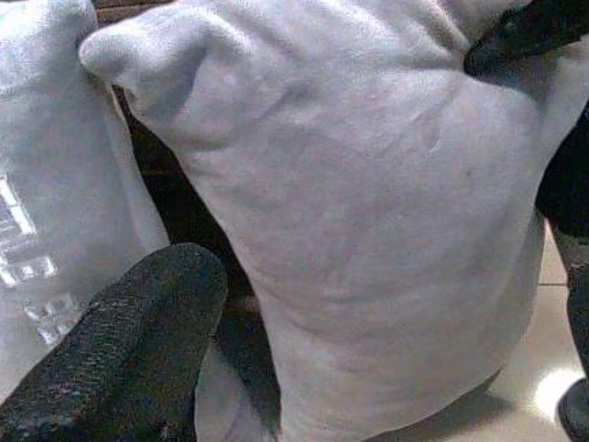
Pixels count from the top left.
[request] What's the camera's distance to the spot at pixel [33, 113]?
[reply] Roughly 24.0 cm.
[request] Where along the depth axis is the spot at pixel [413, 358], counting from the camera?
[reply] Roughly 36.6 cm.
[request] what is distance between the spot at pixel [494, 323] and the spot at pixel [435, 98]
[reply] Roughly 18.2 cm.
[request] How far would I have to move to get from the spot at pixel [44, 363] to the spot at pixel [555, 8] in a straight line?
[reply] Roughly 24.3 cm.
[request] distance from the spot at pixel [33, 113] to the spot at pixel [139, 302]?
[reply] Roughly 19.3 cm.
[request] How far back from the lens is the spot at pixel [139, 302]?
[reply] Roughly 7.6 cm.
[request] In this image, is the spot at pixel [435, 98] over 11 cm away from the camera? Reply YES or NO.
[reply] YES.
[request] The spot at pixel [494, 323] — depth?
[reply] Roughly 36.4 cm.
